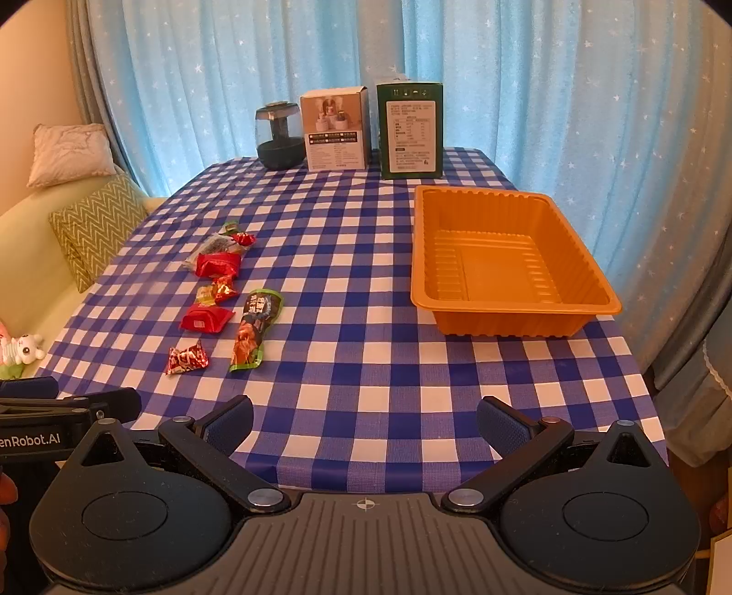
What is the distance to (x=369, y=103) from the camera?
69.9 cm

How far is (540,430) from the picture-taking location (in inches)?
3.32

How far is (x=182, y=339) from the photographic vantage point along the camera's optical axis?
0.377m

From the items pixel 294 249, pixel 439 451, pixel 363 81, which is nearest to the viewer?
pixel 439 451

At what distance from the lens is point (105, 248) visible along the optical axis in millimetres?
1067

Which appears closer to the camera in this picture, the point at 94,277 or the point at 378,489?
the point at 378,489

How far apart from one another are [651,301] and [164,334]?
144.1 centimetres

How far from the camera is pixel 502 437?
4.10 inches

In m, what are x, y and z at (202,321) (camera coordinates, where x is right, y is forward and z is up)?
(-0.192, 0.376, -0.005)

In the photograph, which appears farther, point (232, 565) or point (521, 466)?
point (521, 466)

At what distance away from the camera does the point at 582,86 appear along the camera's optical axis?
2.020 ft

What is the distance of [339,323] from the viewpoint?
1.251 ft

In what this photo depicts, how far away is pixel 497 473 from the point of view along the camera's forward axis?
0.063 m

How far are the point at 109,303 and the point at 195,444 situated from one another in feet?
1.739

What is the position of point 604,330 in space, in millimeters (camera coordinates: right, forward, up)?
(286, 336, -17)

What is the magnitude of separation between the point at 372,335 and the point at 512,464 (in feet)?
0.985

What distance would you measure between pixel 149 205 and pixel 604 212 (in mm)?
1751

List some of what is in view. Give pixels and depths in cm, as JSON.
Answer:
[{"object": "blue checked tablecloth", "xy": [366, 284], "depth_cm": 42.9}, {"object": "orange tray", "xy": [508, 260], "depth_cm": 44.8}]
